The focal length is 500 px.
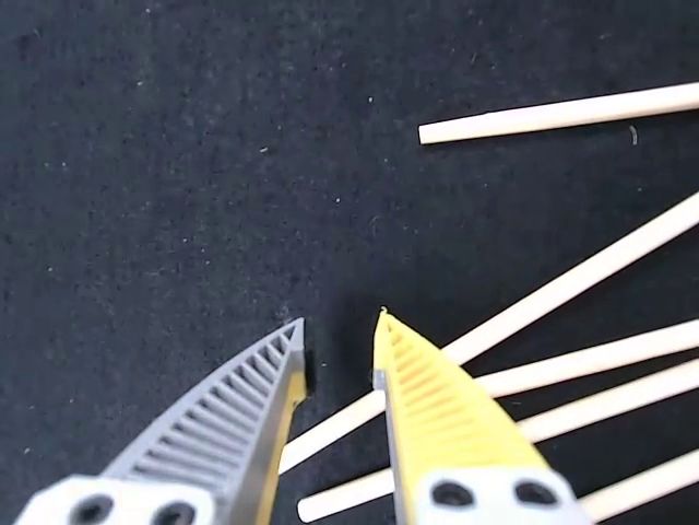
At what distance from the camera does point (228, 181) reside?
141 millimetres

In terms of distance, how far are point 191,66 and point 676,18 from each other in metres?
0.127

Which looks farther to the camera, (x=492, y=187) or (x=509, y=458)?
(x=492, y=187)

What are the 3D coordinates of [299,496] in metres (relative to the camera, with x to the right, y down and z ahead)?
(-0.010, 0.066, 0.138)

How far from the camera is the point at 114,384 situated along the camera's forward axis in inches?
5.78

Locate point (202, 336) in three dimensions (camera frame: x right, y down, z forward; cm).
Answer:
(-3.8, 2.3, 14.2)

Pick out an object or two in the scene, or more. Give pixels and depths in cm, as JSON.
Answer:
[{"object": "chopstick", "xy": [525, 311], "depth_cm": 12.5}]

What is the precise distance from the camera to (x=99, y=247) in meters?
0.148

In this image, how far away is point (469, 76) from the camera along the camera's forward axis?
0.129 meters

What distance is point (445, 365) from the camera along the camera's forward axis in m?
0.105

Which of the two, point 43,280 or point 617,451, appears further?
point 43,280

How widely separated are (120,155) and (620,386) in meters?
0.149

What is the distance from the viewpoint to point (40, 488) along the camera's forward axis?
0.152 meters

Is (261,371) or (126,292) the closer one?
(261,371)

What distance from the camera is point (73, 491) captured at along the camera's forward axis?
71mm

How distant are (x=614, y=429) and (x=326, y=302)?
78mm

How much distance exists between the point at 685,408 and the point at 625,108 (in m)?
0.074

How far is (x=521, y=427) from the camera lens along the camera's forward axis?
0.126 meters
